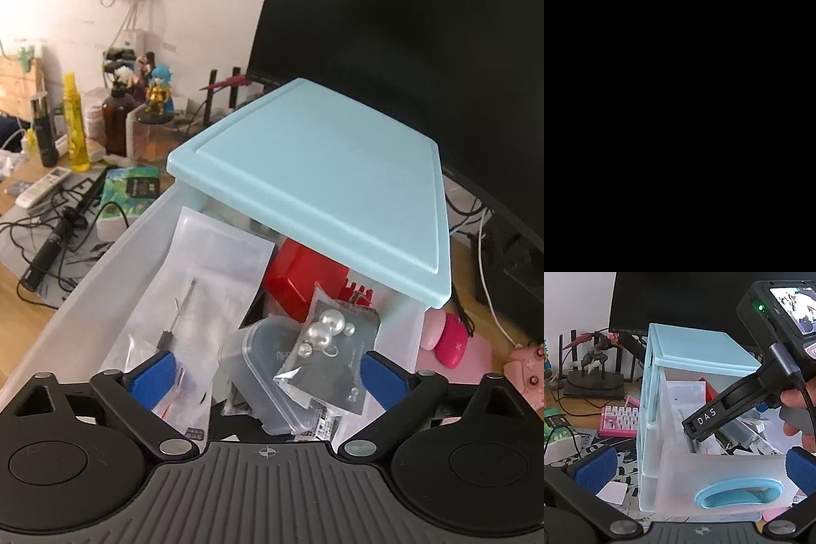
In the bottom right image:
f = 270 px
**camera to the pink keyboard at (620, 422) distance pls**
69 cm

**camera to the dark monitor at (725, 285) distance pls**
56 cm

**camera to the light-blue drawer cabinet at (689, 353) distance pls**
38 cm

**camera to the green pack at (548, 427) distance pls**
56 cm

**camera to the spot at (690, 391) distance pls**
36 cm

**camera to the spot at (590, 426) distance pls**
69 cm

